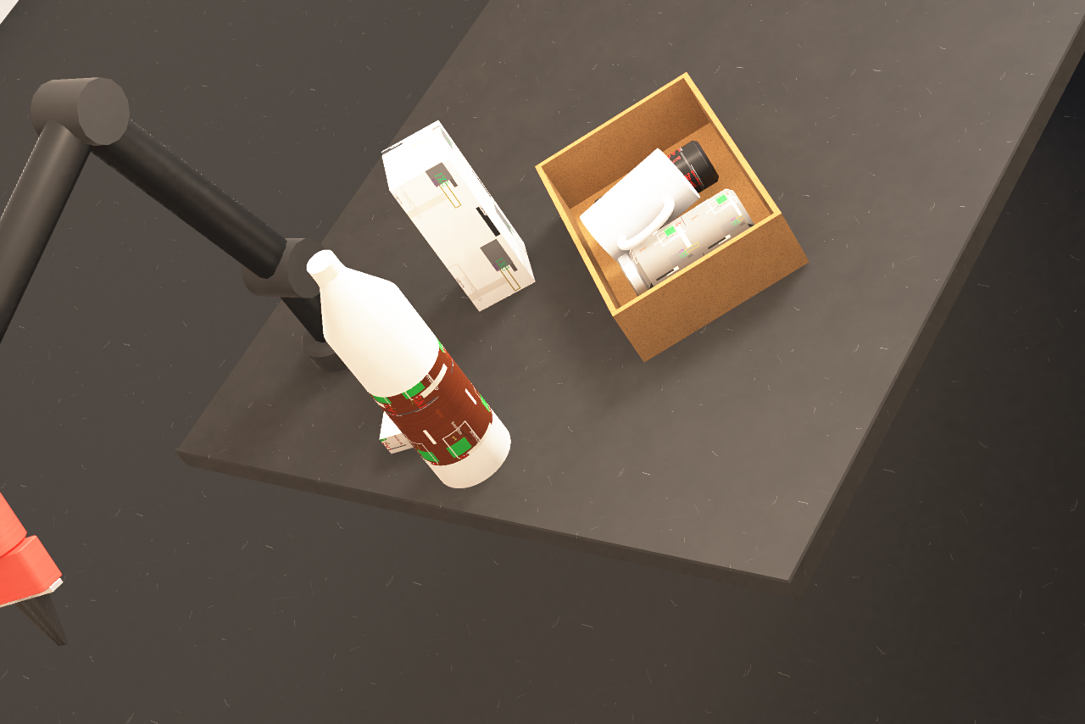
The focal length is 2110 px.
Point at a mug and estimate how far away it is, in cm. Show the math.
Pixel: (639, 205)
Endpoints: (598, 242), (680, 171)
Size in the image = √((680 − 598)² + (242 − 171)²) = 108 px
Real size ≈ 11.4 cm
Depth = focal length × real size / size in the image = 2110 × 11.4 / 108 = 222.7 cm
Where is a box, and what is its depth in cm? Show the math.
Pixel: (457, 216)
Endpoints: (403, 140), (511, 294)
Size in the image = √((511 − 403)² + (294 − 140)²) = 188 px
Real size ≈ 21.5 cm
Depth = focal length × real size / size in the image = 2110 × 21.5 / 188 = 241.3 cm
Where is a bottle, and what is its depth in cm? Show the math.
Pixel: (408, 373)
Endpoints: (368, 392), (437, 338)
Size in the image = √((437 − 368)² + (392 − 338)²) = 88 px
Real size ≈ 8.7 cm
Depth = focal length × real size / size in the image = 2110 × 8.7 / 88 = 208.6 cm
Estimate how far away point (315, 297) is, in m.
2.381
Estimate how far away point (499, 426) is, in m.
2.203
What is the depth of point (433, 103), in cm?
270.7
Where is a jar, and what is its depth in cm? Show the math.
Pixel: (685, 241)
Endpoints: (626, 276), (742, 205)
Size in the image = √((742 − 626)² + (276 − 205)²) = 136 px
Real size ≈ 14.1 cm
Depth = focal length × real size / size in the image = 2110 × 14.1 / 136 = 218.8 cm
